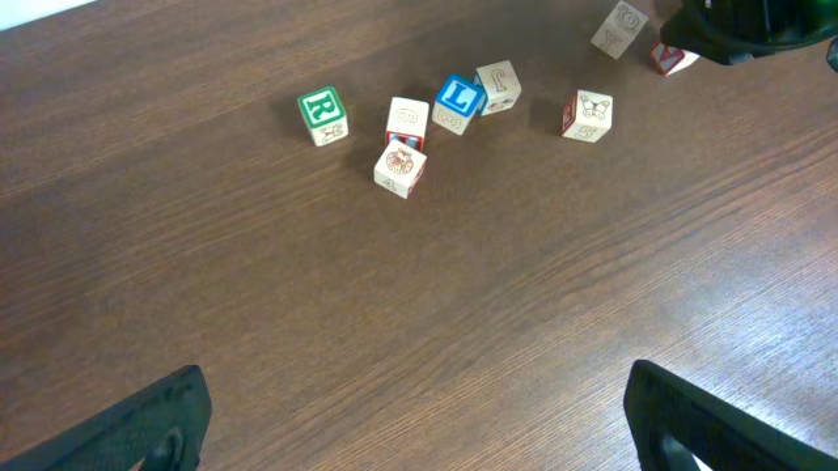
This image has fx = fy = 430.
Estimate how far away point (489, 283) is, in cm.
33.8
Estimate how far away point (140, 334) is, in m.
0.31
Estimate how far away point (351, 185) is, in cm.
34.8
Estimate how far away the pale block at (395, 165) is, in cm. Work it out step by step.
True size ≈ 3.3 cm
Edge pixels: (380, 157), (417, 178)
Size in pixels = √((417 − 380)² + (178 − 157)²) = 43 px
Distance from the camera = focal length × true size / size in pixels = 430 × 3.3 / 43 = 33.0 cm
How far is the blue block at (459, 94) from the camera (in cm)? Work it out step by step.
True size ≈ 3.2 cm
Edge pixels: (444, 86), (478, 105)
Size in pixels = √((478 − 444)² + (105 − 86)²) = 39 px
Distance from the camera = focal length × true size / size in pixels = 430 × 3.2 / 39 = 35.3 cm
